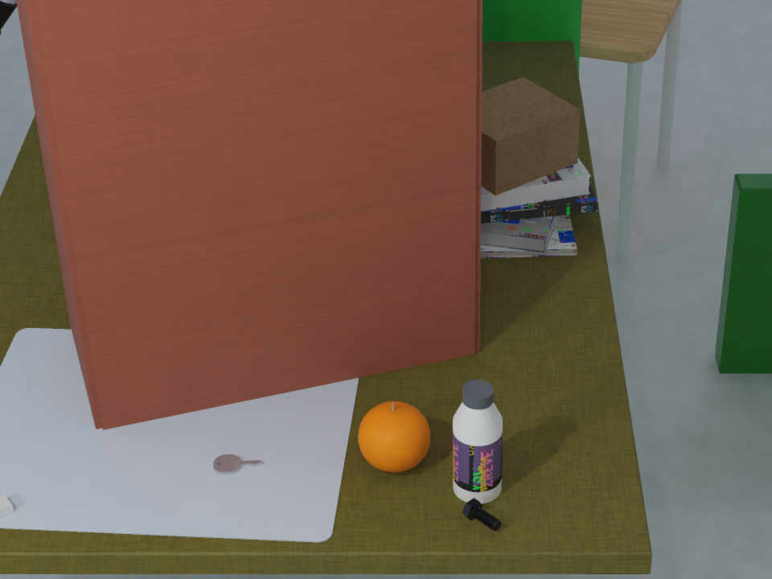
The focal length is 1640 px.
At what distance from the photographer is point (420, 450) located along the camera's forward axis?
162.3cm

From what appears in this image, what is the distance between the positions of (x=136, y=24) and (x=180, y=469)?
1.508 ft

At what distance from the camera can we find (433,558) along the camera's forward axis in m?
1.557

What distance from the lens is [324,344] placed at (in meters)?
1.741

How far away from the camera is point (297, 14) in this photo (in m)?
1.523

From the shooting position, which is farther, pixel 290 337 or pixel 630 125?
pixel 630 125

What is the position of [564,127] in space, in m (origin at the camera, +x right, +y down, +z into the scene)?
(0.215, -0.195, 1.969)

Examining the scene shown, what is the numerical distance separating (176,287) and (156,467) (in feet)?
0.609

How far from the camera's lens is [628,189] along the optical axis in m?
3.096

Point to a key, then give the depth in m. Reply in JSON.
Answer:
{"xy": [232, 464], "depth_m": 1.661}

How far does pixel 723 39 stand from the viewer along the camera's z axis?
13.080ft

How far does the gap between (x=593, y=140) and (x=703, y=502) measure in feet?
3.880

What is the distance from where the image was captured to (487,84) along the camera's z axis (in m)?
2.340

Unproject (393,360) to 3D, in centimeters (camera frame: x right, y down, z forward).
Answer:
(0.8, 7.7, 178.1)

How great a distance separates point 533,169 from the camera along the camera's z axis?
6.465 feet

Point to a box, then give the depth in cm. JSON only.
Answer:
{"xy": [525, 135], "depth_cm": 193.5}

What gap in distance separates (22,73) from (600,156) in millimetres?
1413

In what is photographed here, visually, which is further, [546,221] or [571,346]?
[546,221]
